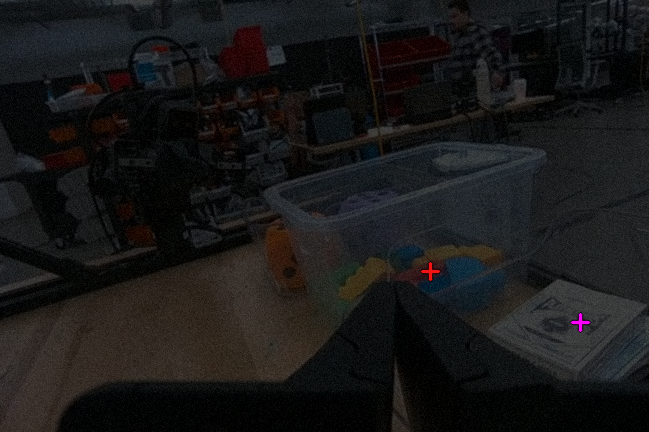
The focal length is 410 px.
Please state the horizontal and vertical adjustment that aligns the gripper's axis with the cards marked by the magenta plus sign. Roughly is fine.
0.15 m to the right; 0.10 m down
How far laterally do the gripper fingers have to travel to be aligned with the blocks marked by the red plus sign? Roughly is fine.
0.06 m to the right
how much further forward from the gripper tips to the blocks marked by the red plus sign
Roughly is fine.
roughly 0.23 m
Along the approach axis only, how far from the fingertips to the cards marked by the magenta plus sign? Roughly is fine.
roughly 0.14 m
